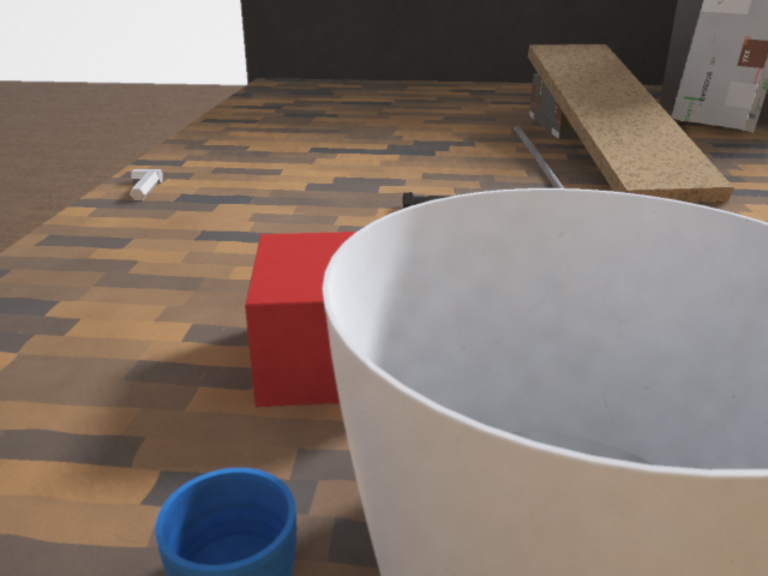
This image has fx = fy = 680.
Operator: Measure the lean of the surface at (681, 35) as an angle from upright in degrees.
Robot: 0°
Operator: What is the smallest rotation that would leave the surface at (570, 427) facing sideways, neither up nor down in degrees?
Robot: 11°
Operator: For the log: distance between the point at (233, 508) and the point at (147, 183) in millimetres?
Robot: 303 millimetres
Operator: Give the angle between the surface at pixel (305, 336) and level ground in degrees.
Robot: 90°
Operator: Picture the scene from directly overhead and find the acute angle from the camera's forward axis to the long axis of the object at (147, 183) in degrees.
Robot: 2°
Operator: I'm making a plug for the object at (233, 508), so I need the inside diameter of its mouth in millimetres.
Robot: 29 millimetres
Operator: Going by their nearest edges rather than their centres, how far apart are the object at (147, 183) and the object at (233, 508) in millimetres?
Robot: 288 millimetres
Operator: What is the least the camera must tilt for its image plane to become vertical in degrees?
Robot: 27°
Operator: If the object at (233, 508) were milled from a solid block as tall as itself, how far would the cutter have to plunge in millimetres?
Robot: 20 millimetres
